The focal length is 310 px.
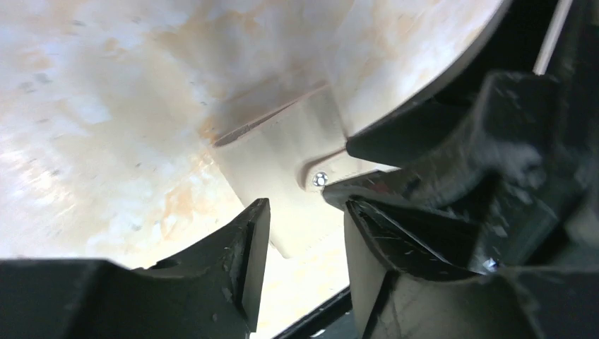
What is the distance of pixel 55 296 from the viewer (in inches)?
1.23

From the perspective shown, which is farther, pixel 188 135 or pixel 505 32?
pixel 188 135

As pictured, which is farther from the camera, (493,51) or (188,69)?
(188,69)

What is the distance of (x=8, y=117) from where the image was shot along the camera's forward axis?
131mm

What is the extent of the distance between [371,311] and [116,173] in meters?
0.147

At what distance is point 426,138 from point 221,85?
108 millimetres

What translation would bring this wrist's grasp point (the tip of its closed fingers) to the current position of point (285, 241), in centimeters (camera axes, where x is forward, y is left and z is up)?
(6.8, 1.4, -3.2)

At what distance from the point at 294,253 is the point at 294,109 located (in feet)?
0.359

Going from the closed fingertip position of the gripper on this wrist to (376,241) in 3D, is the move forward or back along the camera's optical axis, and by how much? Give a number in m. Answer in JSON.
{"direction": "back", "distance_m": 0.057}

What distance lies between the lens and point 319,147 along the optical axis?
19.1 cm

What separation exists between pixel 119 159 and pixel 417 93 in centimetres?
15.2

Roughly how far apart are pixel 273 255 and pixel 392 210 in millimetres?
133

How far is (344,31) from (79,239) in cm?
19.1

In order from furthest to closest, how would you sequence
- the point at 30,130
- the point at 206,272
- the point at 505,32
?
the point at 30,130 > the point at 505,32 > the point at 206,272

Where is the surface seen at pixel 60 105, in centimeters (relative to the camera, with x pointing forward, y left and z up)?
(13.6, 11.0, 2.9)

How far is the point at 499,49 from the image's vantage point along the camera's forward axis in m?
0.100

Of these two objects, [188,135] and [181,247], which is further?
[181,247]

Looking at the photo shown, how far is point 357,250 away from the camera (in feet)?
0.311

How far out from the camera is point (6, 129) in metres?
0.132

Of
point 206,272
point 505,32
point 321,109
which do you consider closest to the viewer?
point 206,272

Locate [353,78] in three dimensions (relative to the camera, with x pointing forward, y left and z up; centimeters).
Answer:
(19.7, -3.2, 5.9)

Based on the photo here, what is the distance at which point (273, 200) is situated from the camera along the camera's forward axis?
0.645 ft

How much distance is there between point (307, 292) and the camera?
278 millimetres

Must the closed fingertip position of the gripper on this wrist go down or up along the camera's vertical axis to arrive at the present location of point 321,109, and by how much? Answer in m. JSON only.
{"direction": "up", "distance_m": 0.055}

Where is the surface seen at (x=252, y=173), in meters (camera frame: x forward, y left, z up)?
(0.184, 0.031, -0.002)

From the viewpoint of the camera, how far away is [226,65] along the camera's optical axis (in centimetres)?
16.0

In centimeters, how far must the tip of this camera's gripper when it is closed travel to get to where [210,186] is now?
7.0
